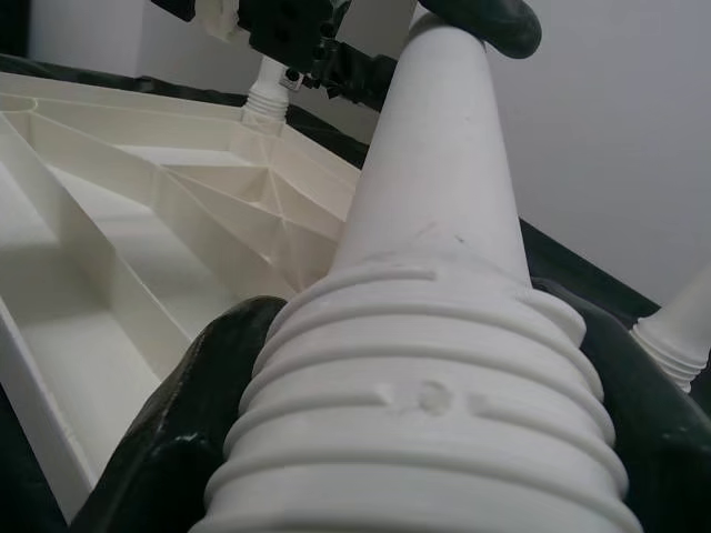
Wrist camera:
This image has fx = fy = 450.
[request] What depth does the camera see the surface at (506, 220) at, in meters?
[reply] 0.072 metres
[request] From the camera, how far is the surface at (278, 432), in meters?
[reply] 0.056 metres
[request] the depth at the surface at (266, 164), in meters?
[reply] 0.464 metres
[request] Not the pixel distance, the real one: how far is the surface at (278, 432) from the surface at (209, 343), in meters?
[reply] 0.020 metres
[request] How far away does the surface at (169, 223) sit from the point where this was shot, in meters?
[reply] 0.277 metres
